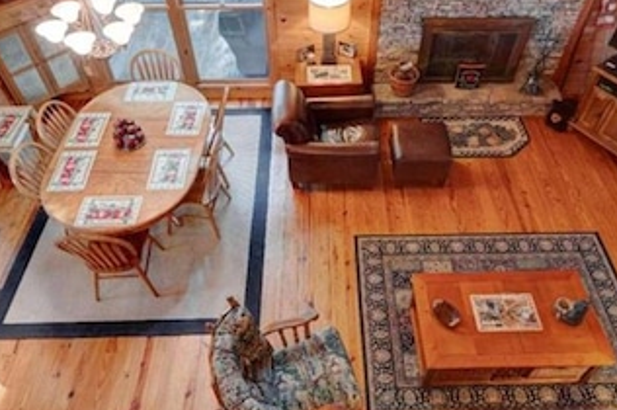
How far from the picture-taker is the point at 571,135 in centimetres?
511

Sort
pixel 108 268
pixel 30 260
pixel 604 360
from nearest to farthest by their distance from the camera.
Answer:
1. pixel 604 360
2. pixel 108 268
3. pixel 30 260

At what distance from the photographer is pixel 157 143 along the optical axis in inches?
154

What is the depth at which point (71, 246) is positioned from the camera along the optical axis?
3.50 metres

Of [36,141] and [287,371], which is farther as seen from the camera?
[36,141]

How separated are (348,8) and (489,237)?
7.90ft

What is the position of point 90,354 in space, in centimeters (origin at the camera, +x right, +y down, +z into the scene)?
(-160, 109, 370)

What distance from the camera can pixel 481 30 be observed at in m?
4.86

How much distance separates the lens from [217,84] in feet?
18.4

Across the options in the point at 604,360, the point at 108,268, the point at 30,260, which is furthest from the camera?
the point at 30,260

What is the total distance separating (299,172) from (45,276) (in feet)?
7.53

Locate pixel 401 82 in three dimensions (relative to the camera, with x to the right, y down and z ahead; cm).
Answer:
(95, -125, 497)

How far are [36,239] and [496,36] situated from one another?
15.7 ft

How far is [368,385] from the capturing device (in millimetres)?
3482

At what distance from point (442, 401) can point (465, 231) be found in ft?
5.06

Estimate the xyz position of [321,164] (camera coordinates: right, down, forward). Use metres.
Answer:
(0.11, -0.36, 4.33)

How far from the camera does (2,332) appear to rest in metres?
3.83

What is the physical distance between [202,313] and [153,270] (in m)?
0.61

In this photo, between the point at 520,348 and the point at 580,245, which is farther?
the point at 580,245

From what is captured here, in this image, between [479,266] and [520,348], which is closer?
[520,348]

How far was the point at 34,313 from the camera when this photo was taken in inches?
155

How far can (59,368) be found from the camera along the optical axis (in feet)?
11.9

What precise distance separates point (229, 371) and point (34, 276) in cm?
247
